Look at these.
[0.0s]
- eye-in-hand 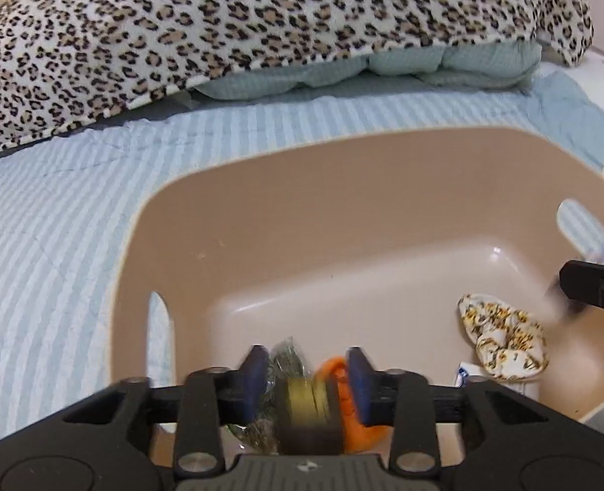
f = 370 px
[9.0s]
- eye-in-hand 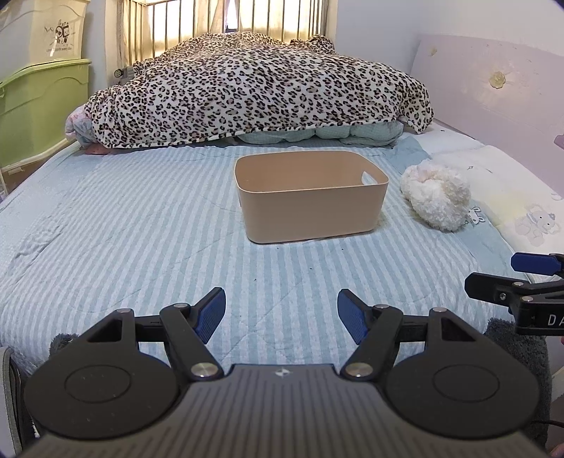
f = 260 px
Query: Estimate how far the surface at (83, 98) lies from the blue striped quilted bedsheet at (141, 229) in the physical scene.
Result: 132.9 cm or so.
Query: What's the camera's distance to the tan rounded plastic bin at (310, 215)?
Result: The tan rounded plastic bin at (310, 215) sits about 46.8 cm away.
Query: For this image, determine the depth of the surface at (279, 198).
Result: Looks like 43.5 cm.
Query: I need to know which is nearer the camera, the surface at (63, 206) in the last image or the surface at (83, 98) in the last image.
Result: The surface at (63, 206) in the last image.
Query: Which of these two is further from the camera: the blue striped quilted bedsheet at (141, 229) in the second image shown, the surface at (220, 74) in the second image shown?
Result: Farther: the surface at (220, 74) in the second image shown
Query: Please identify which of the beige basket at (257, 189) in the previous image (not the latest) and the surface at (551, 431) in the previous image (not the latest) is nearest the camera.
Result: Closer: the surface at (551, 431) in the previous image (not the latest)
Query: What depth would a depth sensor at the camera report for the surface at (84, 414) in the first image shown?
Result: The camera is 7.2 cm from the surface at (84, 414) in the first image shown.
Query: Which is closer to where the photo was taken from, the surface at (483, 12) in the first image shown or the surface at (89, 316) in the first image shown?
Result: The surface at (89, 316) in the first image shown, it seems.
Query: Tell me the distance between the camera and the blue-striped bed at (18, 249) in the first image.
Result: About 32.8 cm.
